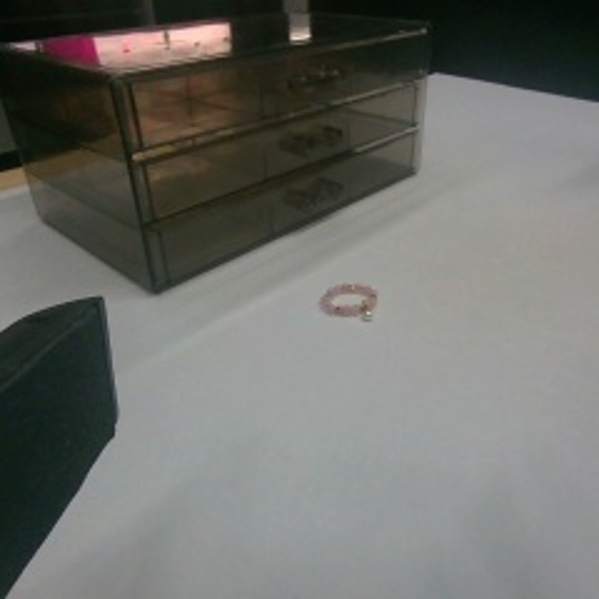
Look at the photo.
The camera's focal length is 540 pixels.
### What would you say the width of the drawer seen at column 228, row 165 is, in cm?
Best guess: 2.7 centimeters.

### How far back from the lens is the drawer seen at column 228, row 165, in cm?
About 28.2 centimeters from the camera.

